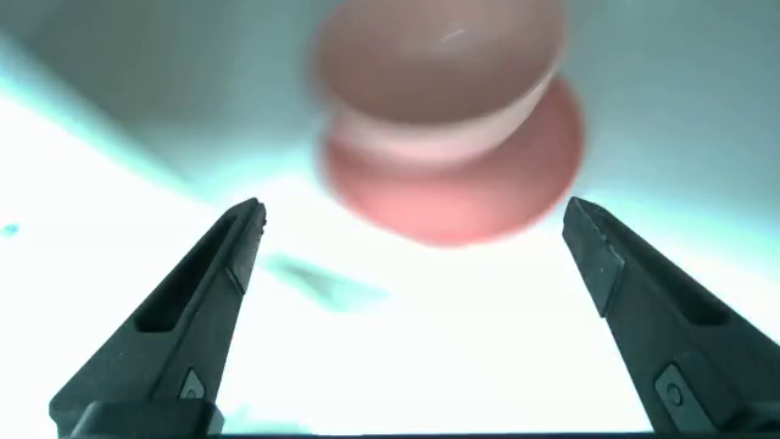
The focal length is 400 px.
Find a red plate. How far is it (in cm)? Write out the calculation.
Position in the image: (461, 206)
Endpoints: (335, 192), (581, 150)
Size in the image = √((581 - 335)² + (192 - 150)²) = 250 px
True size ≈ 16.4 cm
Distance from the camera = focal length × true size / size in the image = 400 × 16.4 / 250 = 26.2 cm
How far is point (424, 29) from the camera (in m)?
0.27
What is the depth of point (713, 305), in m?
0.08
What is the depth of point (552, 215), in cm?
24.4
